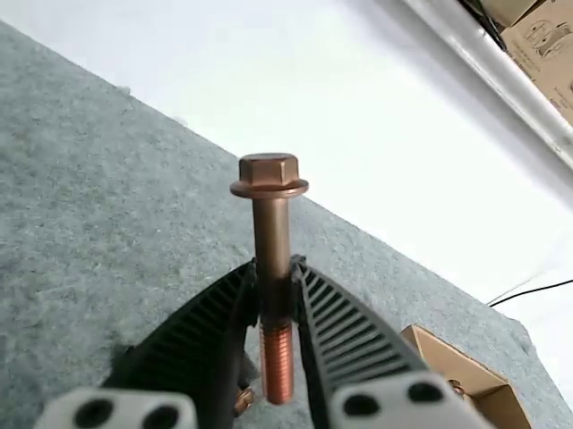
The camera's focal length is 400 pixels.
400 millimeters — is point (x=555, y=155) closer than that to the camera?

no

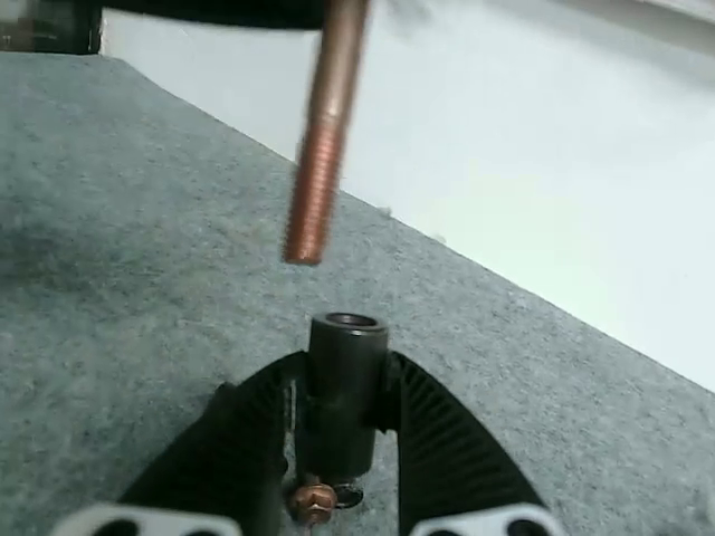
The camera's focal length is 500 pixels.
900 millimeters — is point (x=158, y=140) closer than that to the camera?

yes

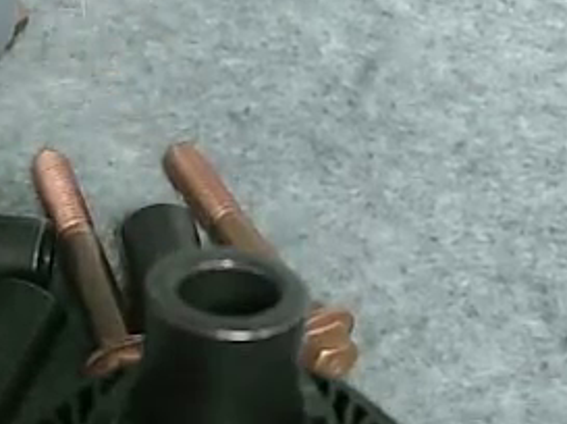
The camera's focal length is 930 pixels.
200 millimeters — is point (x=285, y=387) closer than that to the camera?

yes

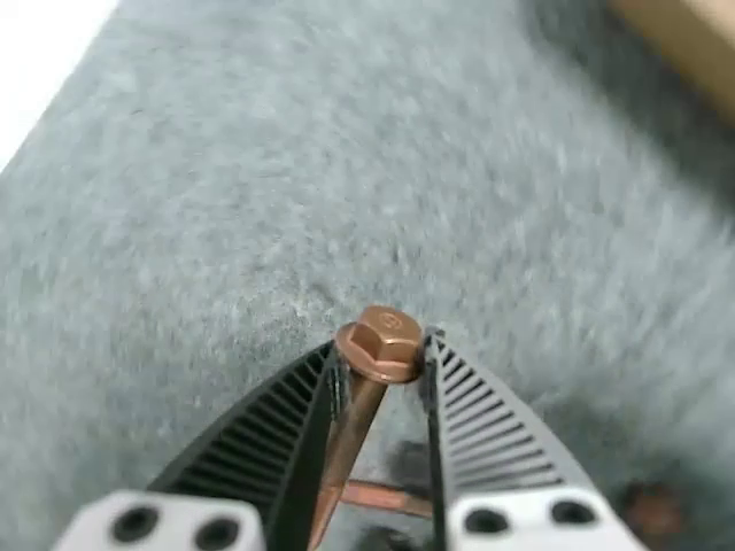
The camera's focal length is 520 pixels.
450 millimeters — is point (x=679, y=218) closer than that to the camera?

yes

